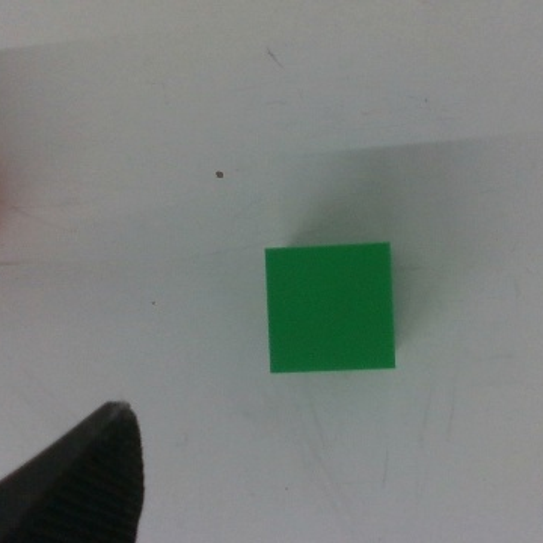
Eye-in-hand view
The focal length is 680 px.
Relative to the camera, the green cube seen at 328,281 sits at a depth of 27 cm.
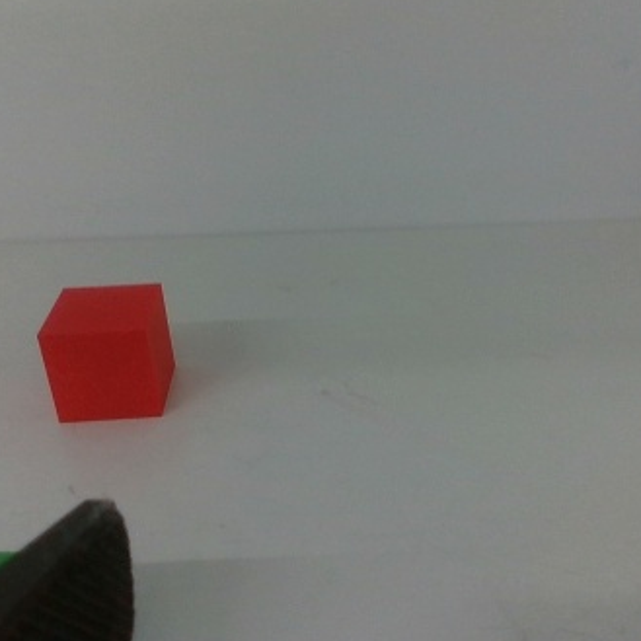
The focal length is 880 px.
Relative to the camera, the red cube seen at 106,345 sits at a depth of 43 cm.
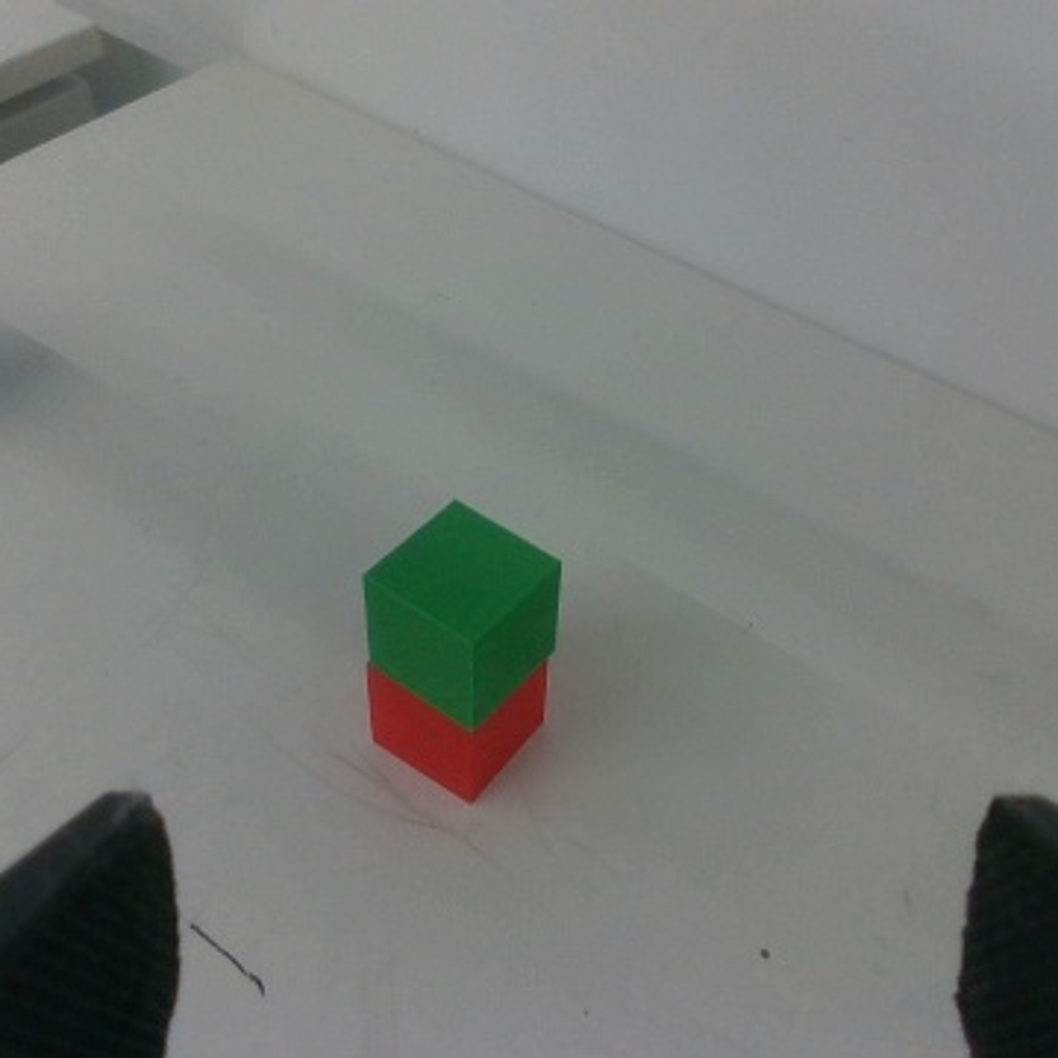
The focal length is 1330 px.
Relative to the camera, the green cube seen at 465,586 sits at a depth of 45 cm.
